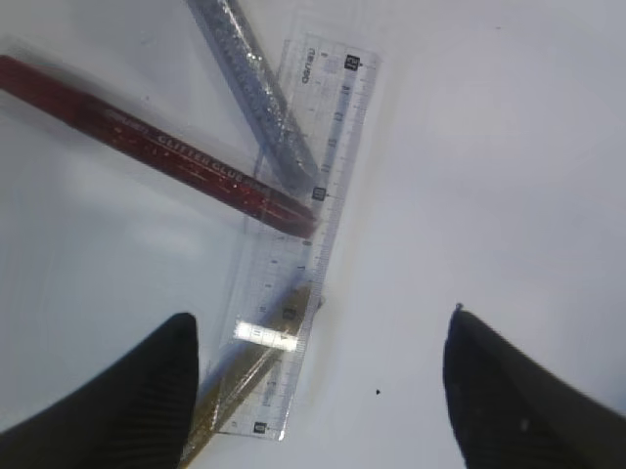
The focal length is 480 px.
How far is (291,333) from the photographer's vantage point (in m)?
0.194

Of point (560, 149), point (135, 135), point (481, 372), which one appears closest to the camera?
point (481, 372)

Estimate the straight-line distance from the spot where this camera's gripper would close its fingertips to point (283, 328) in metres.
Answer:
0.076

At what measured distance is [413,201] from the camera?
199 mm

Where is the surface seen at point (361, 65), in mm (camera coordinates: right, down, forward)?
(18, -57, 180)

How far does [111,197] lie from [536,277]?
18.0 cm

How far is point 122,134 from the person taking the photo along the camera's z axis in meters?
0.175

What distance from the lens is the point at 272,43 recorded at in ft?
0.600

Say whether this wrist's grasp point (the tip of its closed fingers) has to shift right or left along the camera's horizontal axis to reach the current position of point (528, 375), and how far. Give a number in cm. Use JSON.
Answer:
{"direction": "right", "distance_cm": 3.6}

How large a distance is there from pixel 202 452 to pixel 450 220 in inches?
5.81

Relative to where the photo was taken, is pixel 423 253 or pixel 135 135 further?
pixel 423 253

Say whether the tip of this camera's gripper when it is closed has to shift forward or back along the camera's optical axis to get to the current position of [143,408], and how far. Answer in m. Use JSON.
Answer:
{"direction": "back", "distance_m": 0.034}

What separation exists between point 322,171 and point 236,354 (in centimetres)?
8.4

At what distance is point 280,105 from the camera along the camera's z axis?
18.0 centimetres

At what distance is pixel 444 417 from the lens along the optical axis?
219mm

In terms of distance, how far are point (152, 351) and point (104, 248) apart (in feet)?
0.361

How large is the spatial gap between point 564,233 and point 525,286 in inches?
1.11

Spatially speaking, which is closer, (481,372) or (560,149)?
(481,372)

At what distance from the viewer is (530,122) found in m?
0.197

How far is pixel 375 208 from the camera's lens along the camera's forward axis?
0.199 metres

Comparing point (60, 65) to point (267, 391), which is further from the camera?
point (267, 391)

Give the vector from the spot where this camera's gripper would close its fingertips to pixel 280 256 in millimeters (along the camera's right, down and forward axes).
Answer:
(-16, -17, 72)

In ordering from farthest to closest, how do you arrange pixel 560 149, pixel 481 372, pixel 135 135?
pixel 560 149
pixel 135 135
pixel 481 372

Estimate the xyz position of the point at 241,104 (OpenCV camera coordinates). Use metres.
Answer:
(-0.028, -0.045, 0.186)

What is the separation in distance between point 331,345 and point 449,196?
8.1 cm

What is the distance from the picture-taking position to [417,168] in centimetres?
19.7

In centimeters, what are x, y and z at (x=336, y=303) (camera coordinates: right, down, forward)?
(1.0, 3.6, 20.5)
